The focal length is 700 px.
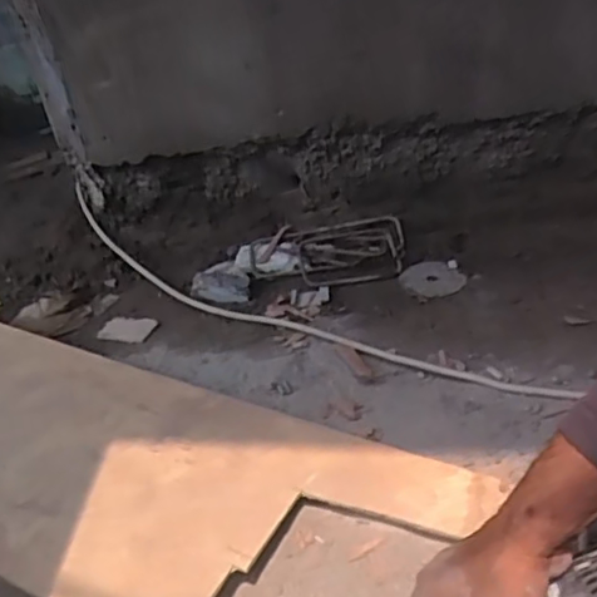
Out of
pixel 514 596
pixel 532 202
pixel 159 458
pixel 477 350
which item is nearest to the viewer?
pixel 514 596

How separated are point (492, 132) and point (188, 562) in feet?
2.420

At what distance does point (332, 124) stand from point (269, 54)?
0.468 feet

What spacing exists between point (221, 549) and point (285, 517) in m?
0.068

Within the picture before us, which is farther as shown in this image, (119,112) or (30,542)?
(119,112)

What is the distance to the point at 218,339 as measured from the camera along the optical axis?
100.2 cm

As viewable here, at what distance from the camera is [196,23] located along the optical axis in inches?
39.44

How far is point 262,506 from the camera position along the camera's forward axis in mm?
701

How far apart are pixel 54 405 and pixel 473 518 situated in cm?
50.9

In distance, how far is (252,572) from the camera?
662mm

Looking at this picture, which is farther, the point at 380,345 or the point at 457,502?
the point at 380,345

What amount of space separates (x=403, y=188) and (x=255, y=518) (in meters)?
0.618

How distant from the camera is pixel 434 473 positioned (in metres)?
0.712

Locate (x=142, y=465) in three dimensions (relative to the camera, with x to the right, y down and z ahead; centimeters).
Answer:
(-16.3, 17.4, 75.5)

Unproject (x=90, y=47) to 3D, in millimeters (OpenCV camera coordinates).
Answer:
(-314, -382, 1052)

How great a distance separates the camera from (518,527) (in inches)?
17.87

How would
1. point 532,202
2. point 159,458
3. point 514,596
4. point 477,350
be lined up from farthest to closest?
1. point 532,202
2. point 477,350
3. point 159,458
4. point 514,596

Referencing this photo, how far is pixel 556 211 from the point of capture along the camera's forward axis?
1063mm

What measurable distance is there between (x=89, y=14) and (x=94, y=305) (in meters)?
0.445

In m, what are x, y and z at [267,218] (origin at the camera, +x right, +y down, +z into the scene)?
(-0.052, -0.137, 1.192)

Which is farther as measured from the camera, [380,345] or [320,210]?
[320,210]

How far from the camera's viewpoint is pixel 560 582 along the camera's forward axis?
0.474m

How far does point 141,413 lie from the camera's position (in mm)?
835
